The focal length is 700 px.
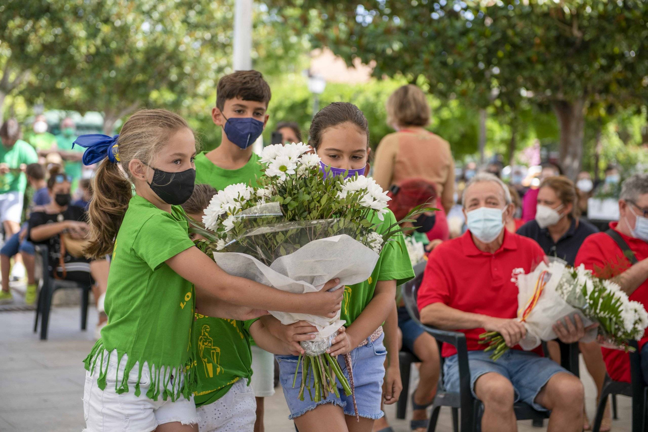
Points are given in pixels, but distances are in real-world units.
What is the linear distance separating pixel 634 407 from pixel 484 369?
102 cm

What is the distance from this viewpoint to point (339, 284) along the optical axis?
8.07ft

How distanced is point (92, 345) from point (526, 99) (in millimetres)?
7932

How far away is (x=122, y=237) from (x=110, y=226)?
25cm

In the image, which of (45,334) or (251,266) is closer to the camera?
(251,266)

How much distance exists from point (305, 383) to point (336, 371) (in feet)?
0.40

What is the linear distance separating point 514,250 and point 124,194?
2.51 metres

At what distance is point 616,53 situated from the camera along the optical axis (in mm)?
9422

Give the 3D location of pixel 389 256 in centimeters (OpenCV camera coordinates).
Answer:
(27, 17, 290)

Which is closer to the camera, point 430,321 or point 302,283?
point 302,283

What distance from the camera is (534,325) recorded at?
12.7ft

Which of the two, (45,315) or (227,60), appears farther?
(227,60)

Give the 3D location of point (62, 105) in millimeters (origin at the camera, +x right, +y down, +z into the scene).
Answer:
(-9597, -4039, 25578)

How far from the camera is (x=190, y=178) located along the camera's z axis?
103 inches

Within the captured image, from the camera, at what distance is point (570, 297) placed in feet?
12.4

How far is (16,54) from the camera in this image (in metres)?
19.1

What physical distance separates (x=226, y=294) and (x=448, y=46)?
302 inches

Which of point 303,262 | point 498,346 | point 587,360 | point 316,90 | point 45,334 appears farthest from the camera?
point 316,90

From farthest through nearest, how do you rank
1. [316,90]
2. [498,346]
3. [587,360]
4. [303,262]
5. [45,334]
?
[316,90], [45,334], [587,360], [498,346], [303,262]

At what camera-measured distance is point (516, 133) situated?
82.5ft

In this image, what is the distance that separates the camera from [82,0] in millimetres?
19422

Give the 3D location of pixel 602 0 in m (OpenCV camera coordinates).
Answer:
(3.45, -2.66, 8.62)

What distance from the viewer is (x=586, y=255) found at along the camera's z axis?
4.52 m
